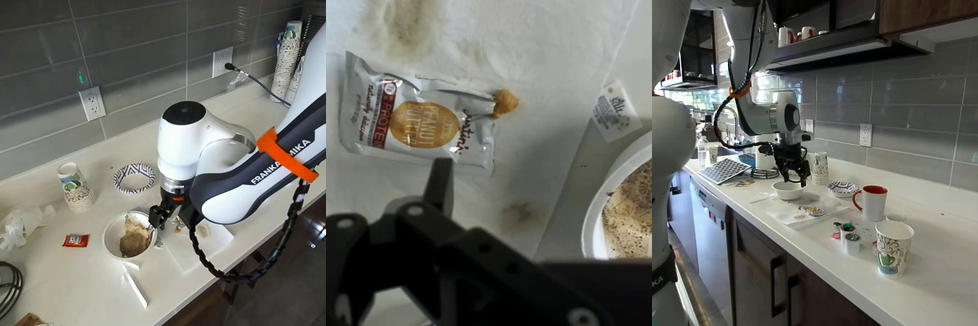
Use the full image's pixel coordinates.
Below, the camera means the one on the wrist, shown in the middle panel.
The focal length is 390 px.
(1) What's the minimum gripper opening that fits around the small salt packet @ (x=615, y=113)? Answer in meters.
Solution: about 0.026 m
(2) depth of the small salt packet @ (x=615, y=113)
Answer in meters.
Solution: about 0.254 m
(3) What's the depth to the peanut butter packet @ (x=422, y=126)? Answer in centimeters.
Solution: about 25.3 cm
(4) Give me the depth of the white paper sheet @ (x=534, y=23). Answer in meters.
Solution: about 0.226 m
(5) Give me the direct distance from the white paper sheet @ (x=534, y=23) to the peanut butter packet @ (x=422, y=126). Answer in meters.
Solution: about 0.095 m
